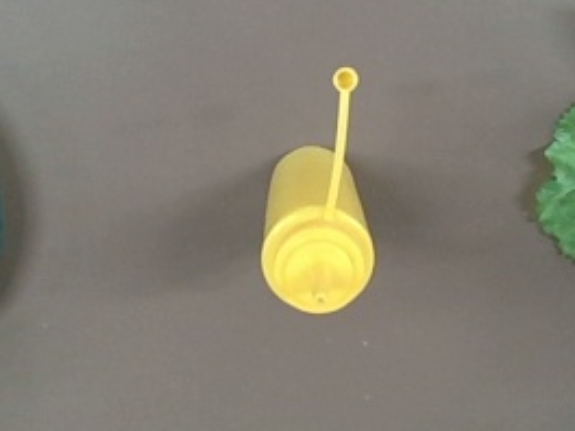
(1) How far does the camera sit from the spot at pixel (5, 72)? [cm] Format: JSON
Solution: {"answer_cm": 47.5}
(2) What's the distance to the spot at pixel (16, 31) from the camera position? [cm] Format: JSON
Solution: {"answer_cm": 46.8}
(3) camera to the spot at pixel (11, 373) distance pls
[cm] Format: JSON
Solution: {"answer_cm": 52.4}
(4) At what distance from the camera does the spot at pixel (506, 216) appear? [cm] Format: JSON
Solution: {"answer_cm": 49.6}
